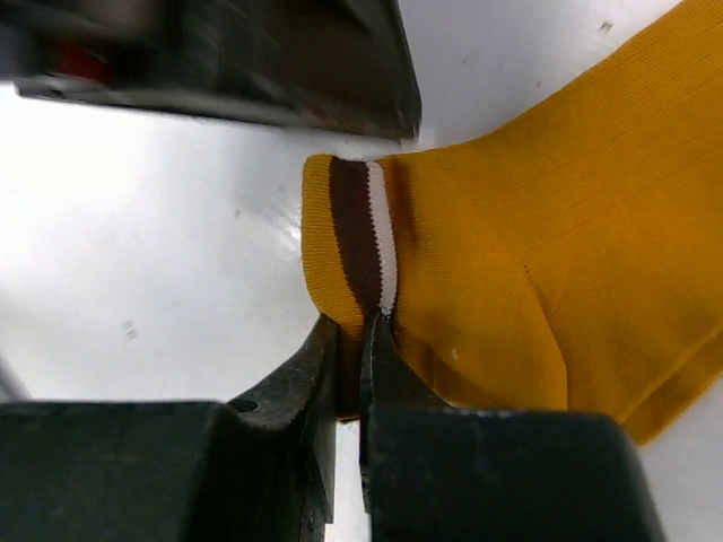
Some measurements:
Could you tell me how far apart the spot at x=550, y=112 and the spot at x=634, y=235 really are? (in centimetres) roughly 4.2 centimetres
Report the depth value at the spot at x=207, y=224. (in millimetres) The camera is 184 millimetres from the spot at x=207, y=224.
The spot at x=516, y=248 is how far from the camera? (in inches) It's roughly 5.2 inches from the lens.
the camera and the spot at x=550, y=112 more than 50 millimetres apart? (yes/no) yes
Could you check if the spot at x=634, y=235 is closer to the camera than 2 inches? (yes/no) no
